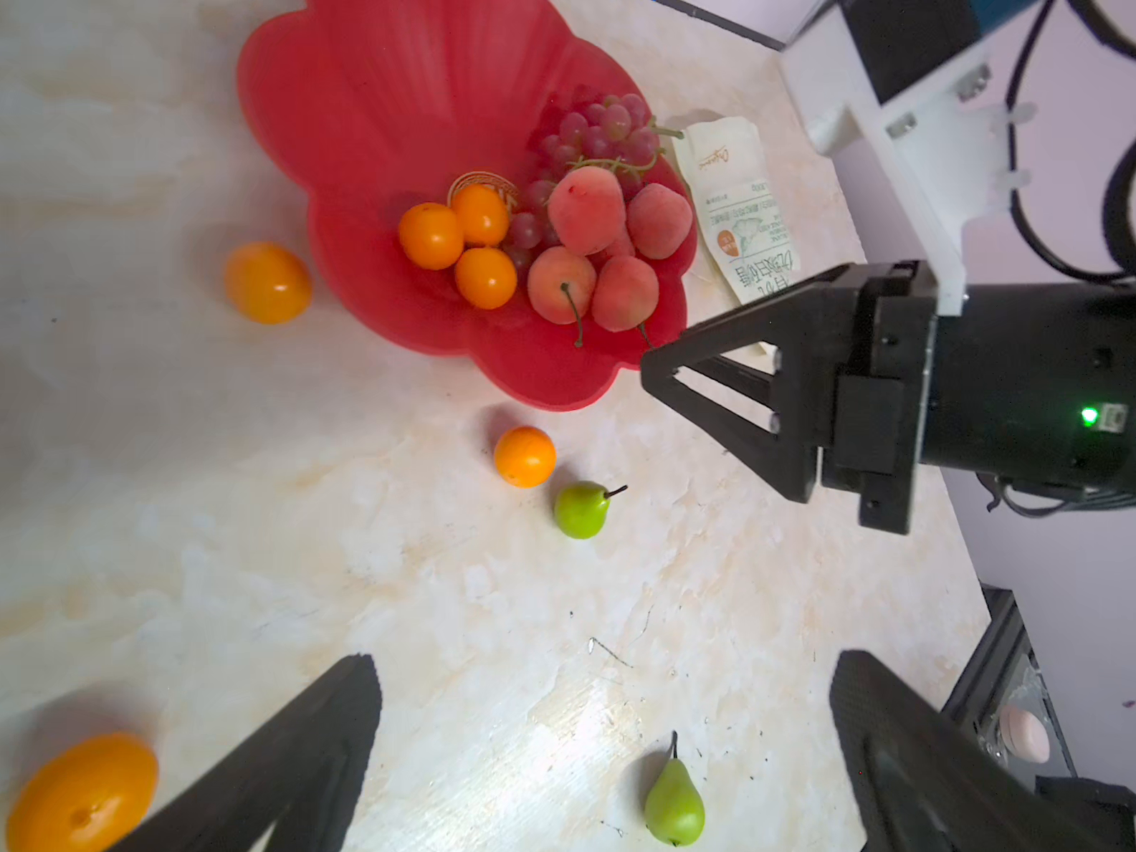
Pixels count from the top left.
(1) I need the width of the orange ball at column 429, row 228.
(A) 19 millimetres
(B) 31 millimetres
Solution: (B)
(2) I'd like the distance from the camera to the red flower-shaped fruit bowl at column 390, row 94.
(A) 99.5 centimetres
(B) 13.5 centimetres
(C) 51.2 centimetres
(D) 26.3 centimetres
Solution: (D)
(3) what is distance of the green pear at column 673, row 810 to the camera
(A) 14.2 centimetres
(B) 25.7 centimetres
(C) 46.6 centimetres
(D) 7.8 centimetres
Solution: (B)
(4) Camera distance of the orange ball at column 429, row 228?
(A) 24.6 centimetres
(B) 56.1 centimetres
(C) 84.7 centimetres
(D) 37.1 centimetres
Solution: (A)
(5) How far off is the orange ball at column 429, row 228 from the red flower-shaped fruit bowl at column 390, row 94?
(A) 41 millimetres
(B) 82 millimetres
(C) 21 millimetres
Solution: (B)
